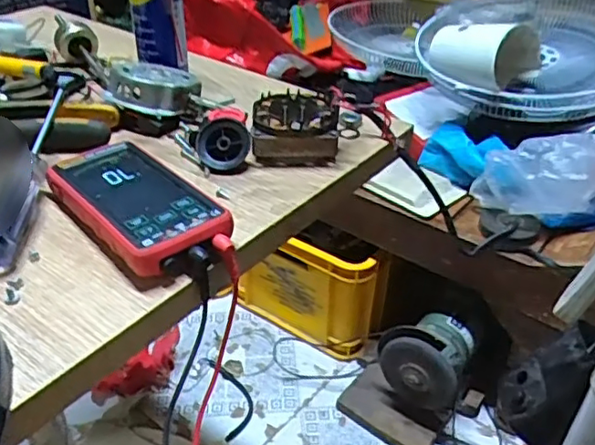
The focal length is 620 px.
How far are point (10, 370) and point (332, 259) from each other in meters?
0.87

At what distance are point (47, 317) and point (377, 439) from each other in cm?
89.8

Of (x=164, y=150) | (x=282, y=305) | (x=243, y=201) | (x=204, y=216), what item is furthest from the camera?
(x=282, y=305)

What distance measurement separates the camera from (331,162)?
515 millimetres

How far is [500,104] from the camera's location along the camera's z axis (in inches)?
41.08

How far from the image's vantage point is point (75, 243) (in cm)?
42.9

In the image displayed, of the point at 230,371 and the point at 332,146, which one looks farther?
the point at 230,371

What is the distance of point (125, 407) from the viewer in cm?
113.5

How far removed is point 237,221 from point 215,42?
0.97 meters

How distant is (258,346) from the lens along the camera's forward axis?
133.2cm

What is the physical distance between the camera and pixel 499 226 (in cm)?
102.7

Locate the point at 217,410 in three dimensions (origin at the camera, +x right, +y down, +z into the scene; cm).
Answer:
(-15.6, 36.7, 120.3)

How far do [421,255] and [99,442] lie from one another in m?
0.67

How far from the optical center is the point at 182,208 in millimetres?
422

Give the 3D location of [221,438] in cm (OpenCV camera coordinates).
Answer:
(-14.1, 40.0, 114.5)

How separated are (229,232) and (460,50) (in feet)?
2.88

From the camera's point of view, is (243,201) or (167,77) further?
(167,77)

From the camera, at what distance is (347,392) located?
1212mm

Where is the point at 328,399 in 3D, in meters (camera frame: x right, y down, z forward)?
(0.061, 0.353, 1.228)

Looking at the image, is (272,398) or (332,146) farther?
(272,398)

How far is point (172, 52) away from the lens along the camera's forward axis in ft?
2.07

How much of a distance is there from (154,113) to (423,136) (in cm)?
73.5

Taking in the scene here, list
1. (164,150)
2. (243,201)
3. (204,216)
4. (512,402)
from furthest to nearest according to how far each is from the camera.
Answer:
(512,402)
(164,150)
(243,201)
(204,216)
